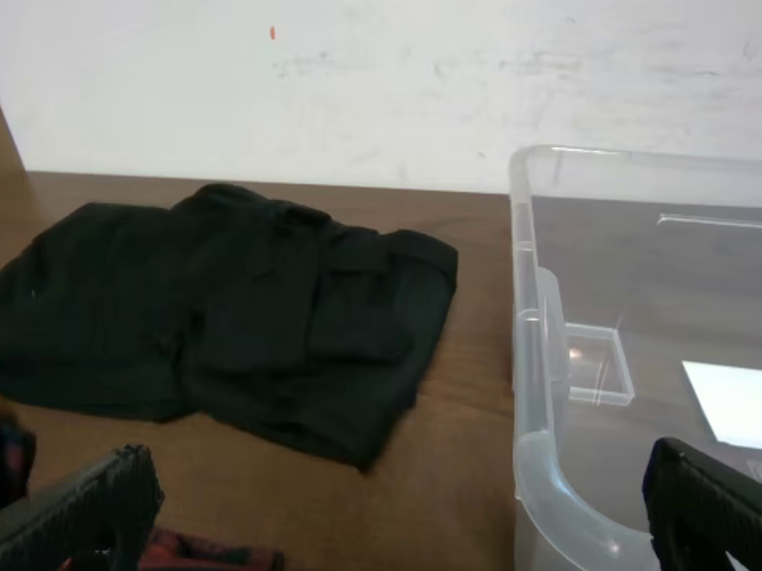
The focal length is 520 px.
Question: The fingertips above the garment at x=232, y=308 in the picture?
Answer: No.

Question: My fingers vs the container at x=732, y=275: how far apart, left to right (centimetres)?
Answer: Approximately 22.8cm to the right.

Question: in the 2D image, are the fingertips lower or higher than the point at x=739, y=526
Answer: In the 2D image, the fingertips appear higher than the point at x=739, y=526.

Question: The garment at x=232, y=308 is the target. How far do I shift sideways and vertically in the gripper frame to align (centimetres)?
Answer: Move the gripper 9.4cm to the left and 7.5cm down.

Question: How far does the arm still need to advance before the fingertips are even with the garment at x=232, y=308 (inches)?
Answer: 7.9in from the fingertips.

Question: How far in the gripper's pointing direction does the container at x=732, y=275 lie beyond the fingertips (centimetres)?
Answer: About 23.9cm along the axis.

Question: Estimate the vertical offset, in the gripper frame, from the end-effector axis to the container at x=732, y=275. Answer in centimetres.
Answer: Go 7.0cm down.

